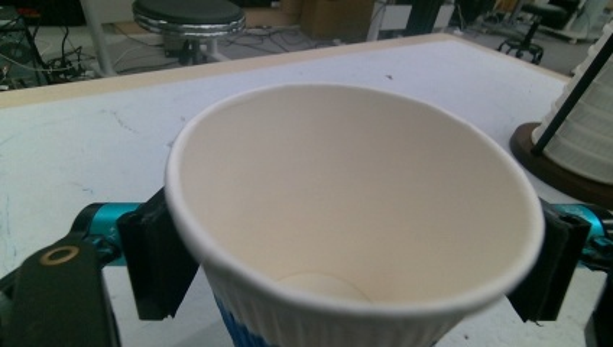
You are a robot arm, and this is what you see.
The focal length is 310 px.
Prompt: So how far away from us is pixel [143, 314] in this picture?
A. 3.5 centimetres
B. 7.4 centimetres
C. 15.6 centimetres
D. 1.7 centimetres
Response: B

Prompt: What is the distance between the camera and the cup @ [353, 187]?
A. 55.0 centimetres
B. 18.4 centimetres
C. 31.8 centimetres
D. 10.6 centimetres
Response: D

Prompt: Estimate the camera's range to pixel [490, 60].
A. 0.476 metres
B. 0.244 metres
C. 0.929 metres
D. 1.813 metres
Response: A

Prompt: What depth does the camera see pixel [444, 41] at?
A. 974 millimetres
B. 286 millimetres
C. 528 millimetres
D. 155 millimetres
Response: C

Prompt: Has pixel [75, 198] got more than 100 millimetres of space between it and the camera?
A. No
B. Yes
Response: B

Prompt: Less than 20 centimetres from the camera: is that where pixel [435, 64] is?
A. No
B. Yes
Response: A

